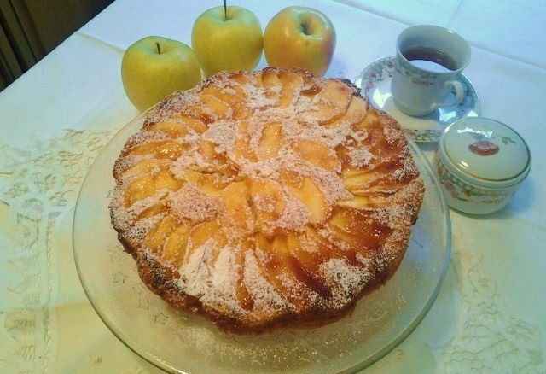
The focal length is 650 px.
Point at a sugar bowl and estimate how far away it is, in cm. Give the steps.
Pixel: (480, 164)
Endpoints: (468, 213), (491, 119)
Apparent size = √((491 − 468)² + (213 − 119)²) = 97 px
Real size ≈ 8.4 cm
Depth = focal length × real size / apparent size = 650 × 8.4 / 97 = 56.3 cm
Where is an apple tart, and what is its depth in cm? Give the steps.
Pixel: (266, 198)
Endpoints: (110, 206), (422, 193)
Apparent size = √((422 − 110)² + (206 − 193)²) = 312 px
Real size ≈ 24.7 cm
Depth = focal length × real size / apparent size = 650 × 24.7 / 312 = 51.5 cm
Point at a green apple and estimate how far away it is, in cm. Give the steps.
Pixel: (158, 70)
Endpoints: (123, 82), (196, 56)
Apparent size = √((196 − 123)² + (82 − 56)²) = 77 px
Real size ≈ 7.5 cm
Depth = focal length × real size / apparent size = 650 × 7.5 / 77 = 63.3 cm
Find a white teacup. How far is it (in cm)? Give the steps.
Pixel: (428, 69)
Endpoints: (414, 115), (441, 27)
Apparent size = √((441 − 414)² + (115 − 27)²) = 92 px
Real size ≈ 9.1 cm
Depth = focal length × real size / apparent size = 650 × 9.1 / 92 = 64.3 cm
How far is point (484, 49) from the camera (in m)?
0.732
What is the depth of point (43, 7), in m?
0.844
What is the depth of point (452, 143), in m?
0.573
